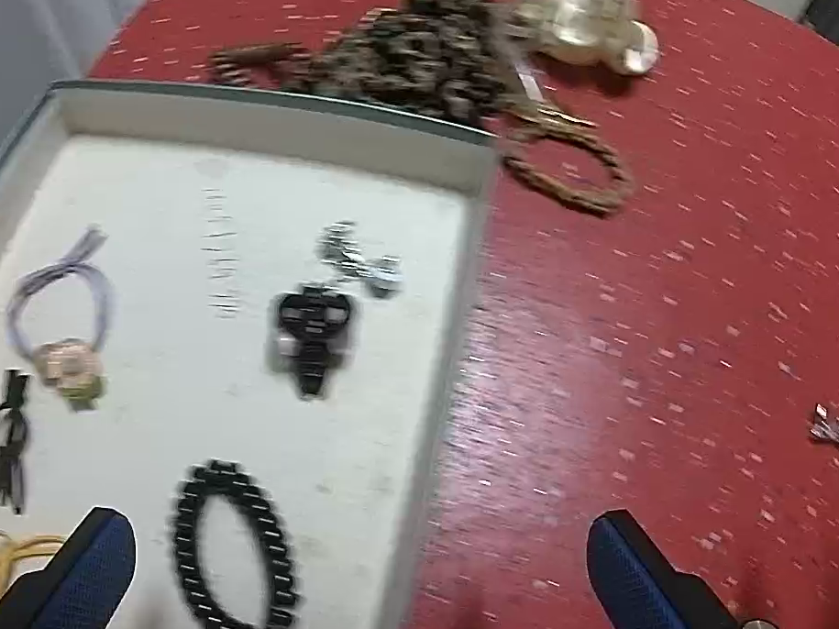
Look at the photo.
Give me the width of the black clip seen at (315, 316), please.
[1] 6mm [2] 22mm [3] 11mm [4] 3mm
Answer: 2
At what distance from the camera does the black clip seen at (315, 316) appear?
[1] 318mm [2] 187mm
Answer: 2
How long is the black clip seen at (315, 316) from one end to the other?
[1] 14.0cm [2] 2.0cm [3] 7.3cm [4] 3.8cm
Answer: 4
